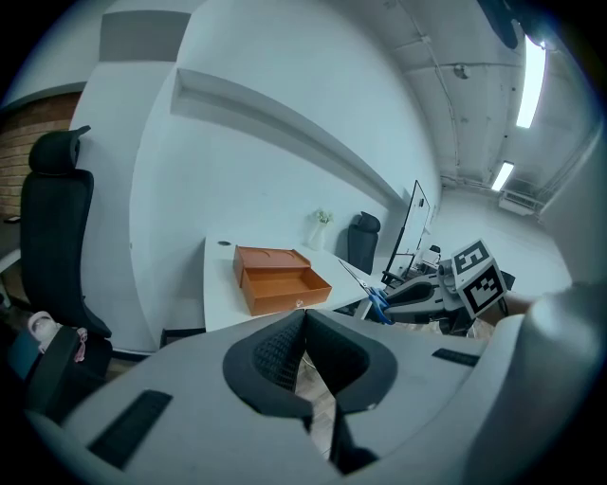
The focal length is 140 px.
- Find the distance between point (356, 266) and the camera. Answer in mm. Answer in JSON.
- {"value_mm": 1390}
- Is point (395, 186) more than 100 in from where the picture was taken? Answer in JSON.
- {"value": false}
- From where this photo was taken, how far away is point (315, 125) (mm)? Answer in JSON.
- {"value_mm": 710}
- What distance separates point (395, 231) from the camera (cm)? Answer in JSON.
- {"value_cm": 218.0}
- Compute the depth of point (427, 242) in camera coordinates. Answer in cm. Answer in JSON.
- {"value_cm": 391.9}
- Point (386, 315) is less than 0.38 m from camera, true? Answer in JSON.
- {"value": true}
